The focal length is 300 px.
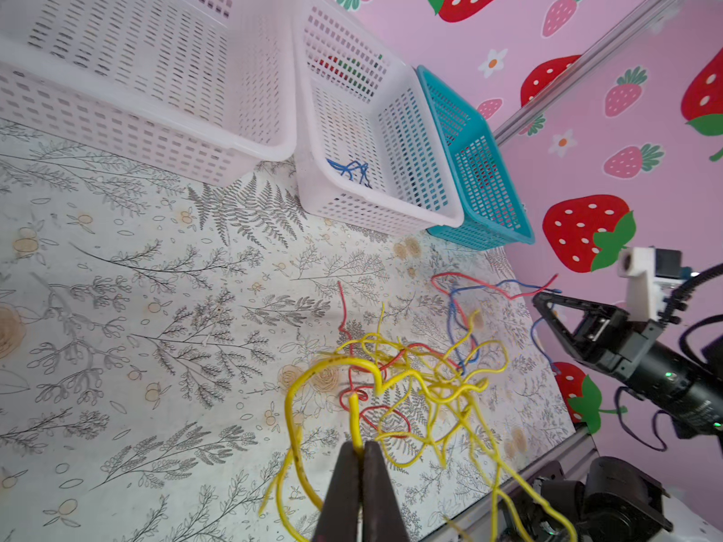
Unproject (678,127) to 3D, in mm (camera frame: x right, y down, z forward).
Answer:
(624, -263, 611)

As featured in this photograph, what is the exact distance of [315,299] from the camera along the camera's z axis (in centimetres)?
37.0

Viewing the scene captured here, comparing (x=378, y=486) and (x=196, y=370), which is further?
(x=196, y=370)

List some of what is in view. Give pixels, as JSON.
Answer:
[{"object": "yellow wire", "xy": [353, 417]}]

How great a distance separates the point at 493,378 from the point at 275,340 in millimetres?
404

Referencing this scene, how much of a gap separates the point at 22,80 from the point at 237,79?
250 millimetres

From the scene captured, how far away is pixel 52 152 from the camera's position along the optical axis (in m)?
0.268

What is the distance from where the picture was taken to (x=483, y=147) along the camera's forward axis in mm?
758

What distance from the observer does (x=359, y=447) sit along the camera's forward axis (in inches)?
3.39

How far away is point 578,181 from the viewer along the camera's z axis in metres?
0.737

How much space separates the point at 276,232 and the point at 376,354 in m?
0.192

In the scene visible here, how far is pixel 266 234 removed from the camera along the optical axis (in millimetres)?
366

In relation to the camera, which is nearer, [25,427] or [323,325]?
[25,427]

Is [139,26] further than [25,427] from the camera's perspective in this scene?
Yes

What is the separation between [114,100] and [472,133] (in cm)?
75.0

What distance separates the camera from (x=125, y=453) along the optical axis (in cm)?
21.5

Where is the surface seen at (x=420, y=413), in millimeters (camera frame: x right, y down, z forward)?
(78, 179, 397)

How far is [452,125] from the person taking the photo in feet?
2.498
